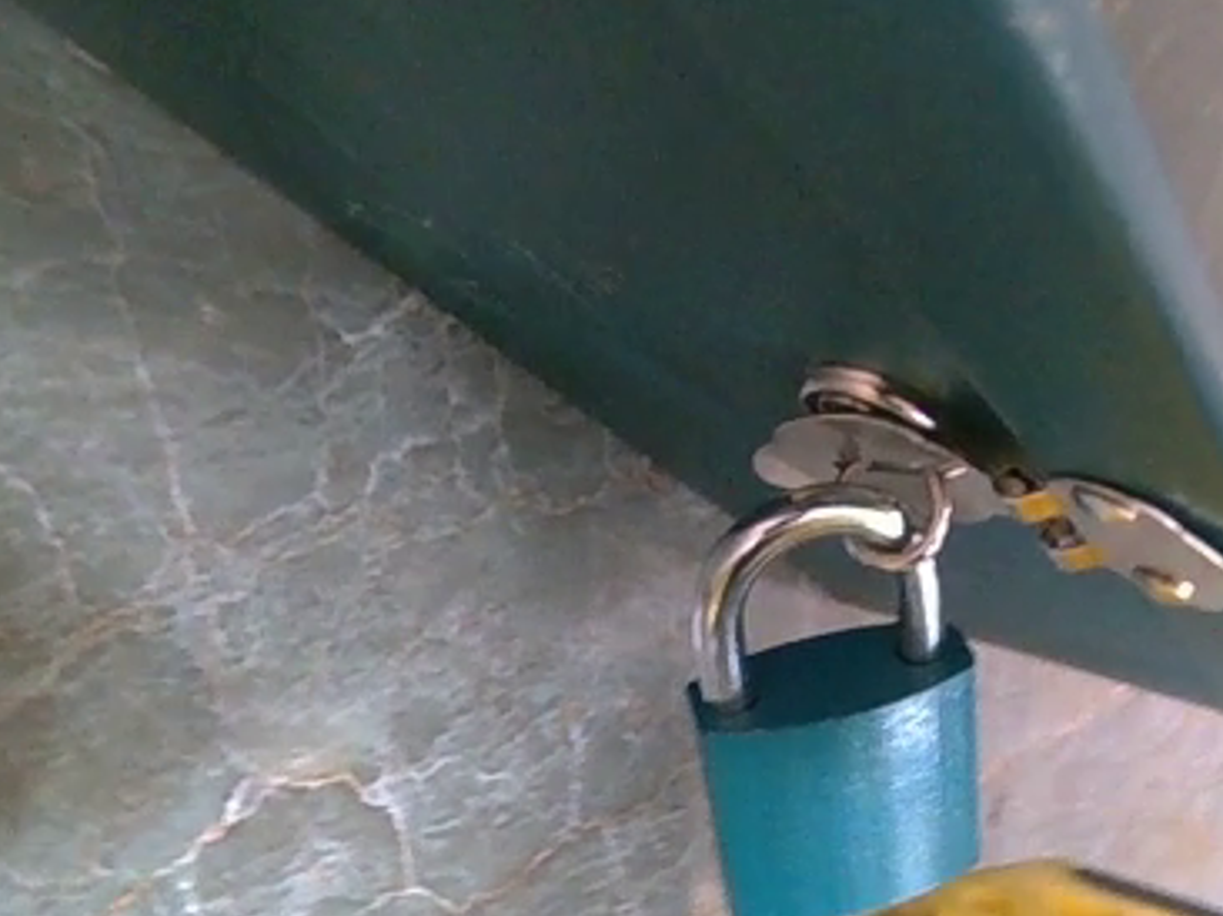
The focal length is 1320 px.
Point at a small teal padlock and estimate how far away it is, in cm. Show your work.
Position in the image: (840, 733)
Edges: (695, 728), (974, 675)
Apparent size = sqrt((974 - 695)^2 + (728 - 675)^2) = 284 px
Real size: about 2.5 cm
Depth = focal length * real size / apparent size = 1320 * 2.5 / 284 = 11.6 cm
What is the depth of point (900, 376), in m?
0.087
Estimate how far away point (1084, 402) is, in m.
0.074
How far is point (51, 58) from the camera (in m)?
0.088
